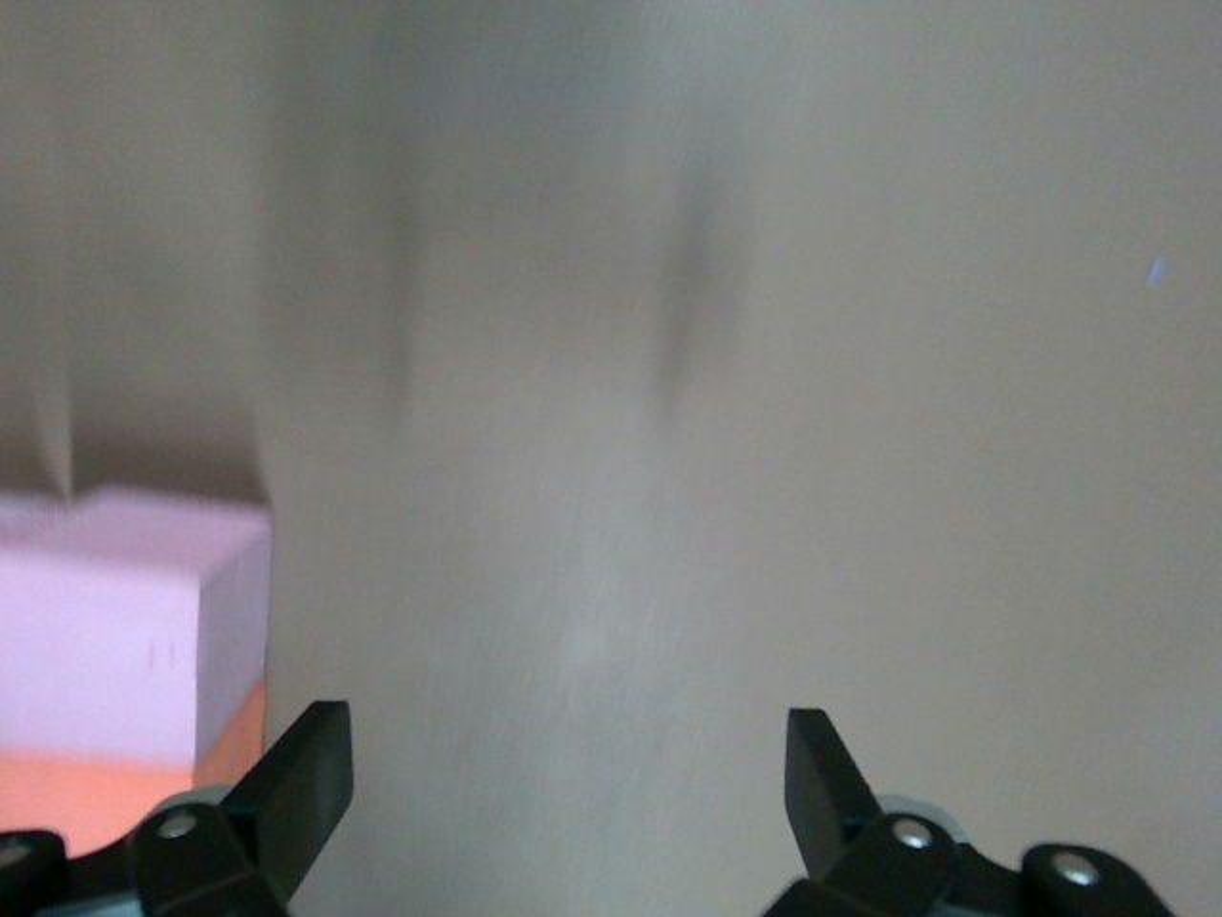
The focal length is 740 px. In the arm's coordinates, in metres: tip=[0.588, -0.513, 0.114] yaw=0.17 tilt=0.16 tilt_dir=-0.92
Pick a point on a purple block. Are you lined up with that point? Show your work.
Purple block: pixel (134, 591)
Going straight down, the gripper lands at: (566, 560)
Error right in the image ~ -0.126 m
Error up in the image ~ 0.017 m, ignoring height (the point only appears below the landing spot because of the viewpoint)
Image right, in the arm's axes = (cos(yaw), sin(yaw)) = (cos(0.17), sin(0.17)) = (0.986, 0.169)
Image up, in the arm's axes = (-sin(yaw), cos(yaw)) = (-0.169, 0.986)
Move = error right * image right + error up * image up = -0.126 * (0.986, 0.169) + 0.017 * (-0.169, 0.986) = (-0.127, -0.005) m
Goal = tip + move = (0.588, -0.513) + (-0.127, -0.005) = (0.461, -0.518) m
Distance to move = sqrt((-0.127)**2 + (-0.005)**2) = 0.127 m
Lined up (within 0.02 m)? 0.127 >= 0.02, so no
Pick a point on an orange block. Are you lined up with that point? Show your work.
Orange block: pixel (86, 801)
Going straight down, the gripper lands at: (566, 560)
Error right in the image ~ -0.152 m
Error up in the image ~ -0.053 m
Image right, in the arm's axes = (cos(yaw), sin(yaw)) = (cos(0.17), sin(0.17)) = (0.986, 0.169)
Image up, in the arm's axes = (-sin(yaw), cos(yaw)) = (-0.169, 0.986)
Move = error right * image right + error up * image up = -0.152 * (0.986, 0.169) + (-0.053) * (-0.169, 0.986) = (-0.141, -0.078) m
Goal = tip + move = (0.588, -0.513) + (-0.141, -0.078) = (0.447, -0.591) m
Distance to move = sqrt((-0.141)**2 + (-0.078)**2) = 0.161 m
Lined up (within 0.02 m)? 0.161 >= 0.02, so no
